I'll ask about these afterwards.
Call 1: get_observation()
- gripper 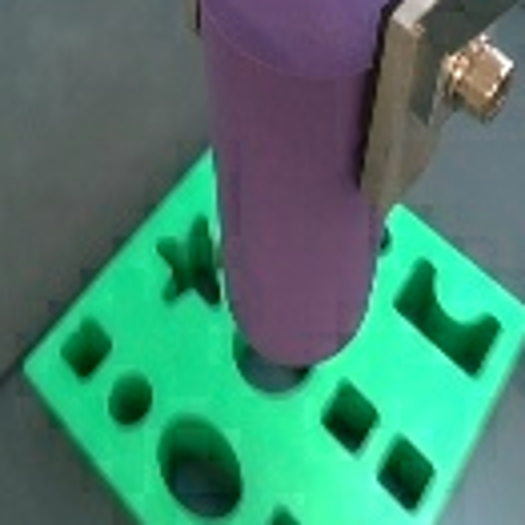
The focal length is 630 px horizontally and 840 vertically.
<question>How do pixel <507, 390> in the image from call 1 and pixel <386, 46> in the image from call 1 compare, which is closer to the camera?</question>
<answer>Pixel <386, 46> in the image from call 1 is closer to the camera.</answer>
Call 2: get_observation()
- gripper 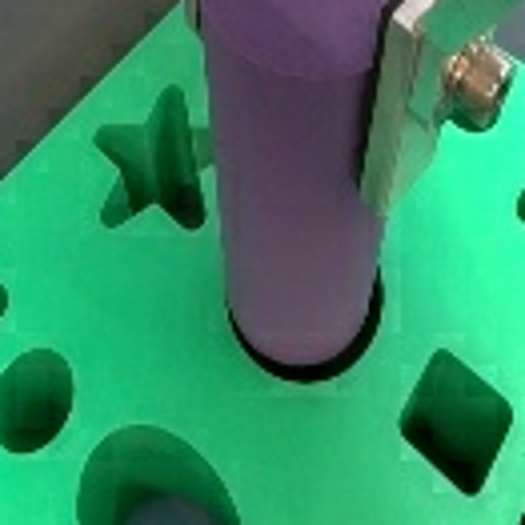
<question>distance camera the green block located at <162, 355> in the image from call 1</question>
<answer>Roughly 15.2 inches from the viewpoint.</answer>
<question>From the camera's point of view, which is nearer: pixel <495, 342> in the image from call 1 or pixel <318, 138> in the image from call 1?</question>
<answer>That's pixel <318, 138> in the image from call 1.</answer>
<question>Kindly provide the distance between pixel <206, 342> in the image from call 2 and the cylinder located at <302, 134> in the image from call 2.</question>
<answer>Looks like 3.6 inches.</answer>
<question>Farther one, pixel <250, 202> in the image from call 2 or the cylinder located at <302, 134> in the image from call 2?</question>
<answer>Pixel <250, 202> in the image from call 2 is the more distant one.</answer>
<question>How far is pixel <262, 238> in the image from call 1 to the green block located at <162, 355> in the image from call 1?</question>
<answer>I get 9.8 inches.</answer>
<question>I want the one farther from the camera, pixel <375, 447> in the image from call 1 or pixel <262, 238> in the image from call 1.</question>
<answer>pixel <375, 447> in the image from call 1</answer>
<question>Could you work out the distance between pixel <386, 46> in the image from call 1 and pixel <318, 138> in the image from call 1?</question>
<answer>I get 0.8 inches.</answer>
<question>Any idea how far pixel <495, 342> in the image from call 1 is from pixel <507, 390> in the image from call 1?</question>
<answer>roughly 1.9 inches</answer>
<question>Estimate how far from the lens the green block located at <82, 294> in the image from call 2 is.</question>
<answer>Depth: 8.2 inches.</answer>
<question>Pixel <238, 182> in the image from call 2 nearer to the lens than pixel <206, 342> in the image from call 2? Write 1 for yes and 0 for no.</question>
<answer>1</answer>
